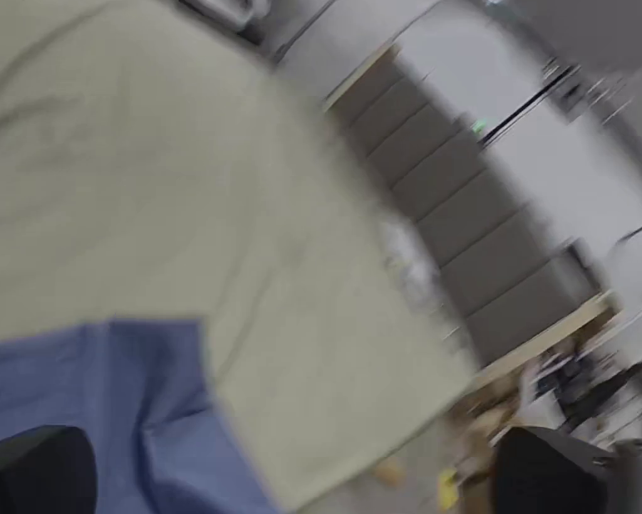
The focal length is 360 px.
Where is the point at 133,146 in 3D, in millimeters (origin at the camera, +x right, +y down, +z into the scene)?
(-213, -127, 356)

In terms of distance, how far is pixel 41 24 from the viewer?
1.048 feet

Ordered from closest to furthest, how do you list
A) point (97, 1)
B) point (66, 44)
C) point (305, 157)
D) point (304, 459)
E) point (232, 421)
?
point (232, 421)
point (304, 459)
point (66, 44)
point (97, 1)
point (305, 157)

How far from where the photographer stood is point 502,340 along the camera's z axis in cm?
88.9

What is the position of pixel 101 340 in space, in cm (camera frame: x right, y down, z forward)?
(-15.2, 5.8, 21.3)

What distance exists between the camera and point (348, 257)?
2.197 feet

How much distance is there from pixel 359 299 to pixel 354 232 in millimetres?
218

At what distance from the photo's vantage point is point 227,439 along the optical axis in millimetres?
238

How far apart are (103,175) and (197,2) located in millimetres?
2449

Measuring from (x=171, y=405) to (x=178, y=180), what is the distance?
0.867 feet

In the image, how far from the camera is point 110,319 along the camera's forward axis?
0.23 meters

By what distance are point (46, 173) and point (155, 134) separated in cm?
18.6

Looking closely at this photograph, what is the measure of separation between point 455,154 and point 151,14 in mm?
930

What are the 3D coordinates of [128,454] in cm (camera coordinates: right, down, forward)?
(-11.9, 12.5, 17.9)

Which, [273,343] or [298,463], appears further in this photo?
[273,343]

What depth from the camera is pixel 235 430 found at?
262mm

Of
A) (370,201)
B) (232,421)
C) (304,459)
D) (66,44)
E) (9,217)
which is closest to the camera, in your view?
(9,217)

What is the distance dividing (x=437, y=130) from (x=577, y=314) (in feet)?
2.30

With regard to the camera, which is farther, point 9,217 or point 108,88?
point 108,88

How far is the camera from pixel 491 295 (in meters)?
0.92

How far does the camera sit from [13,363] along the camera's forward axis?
0.496ft

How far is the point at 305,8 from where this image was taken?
10.474 ft

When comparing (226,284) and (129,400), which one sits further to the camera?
(226,284)
